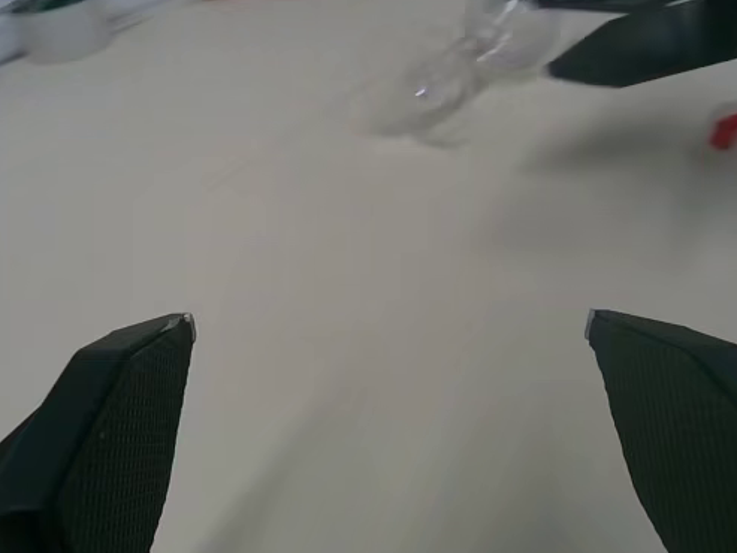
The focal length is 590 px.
is pixel (124, 30) behind pixel (537, 189) depth-wise
Write 1 for yes and 0 for no.
1

Determine the distance from pixel (537, 189) to pixel (365, 126). Round it.
12 cm

From the camera's point of view, which is nearer: pixel (559, 535) or pixel (443, 153)?
pixel (559, 535)

